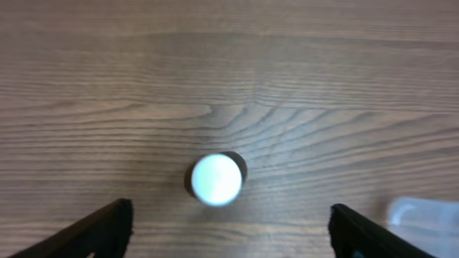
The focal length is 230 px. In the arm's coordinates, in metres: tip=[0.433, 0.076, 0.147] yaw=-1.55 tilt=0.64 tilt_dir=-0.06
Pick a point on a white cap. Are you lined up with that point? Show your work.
White cap: at (217, 175)
Going straight down, the gripper lands at: (224, 199)
Error right in the picture ~ -0.004 m
Error up in the picture ~ 0.014 m
Picture right, in the arm's axes = (cos(yaw), sin(yaw)) = (cos(-1.55), sin(-1.55)) = (0.021, -1.000)
Picture up, in the arm's axes = (-sin(yaw), cos(yaw)) = (1.000, 0.021)
Move = error right * picture right + error up * picture up = -0.004 * (0.021, -1.000) + 0.014 * (1.000, 0.021) = (0.014, 0.004) m
New position = tip + move = (0.433, 0.076) + (0.014, 0.004) = (0.447, 0.080) m
Distance to move = sqrt(0.014**2 + 0.004**2) = 0.015 m
Lined up (within 0.02 m)? 0.015 < 0.02, so yes
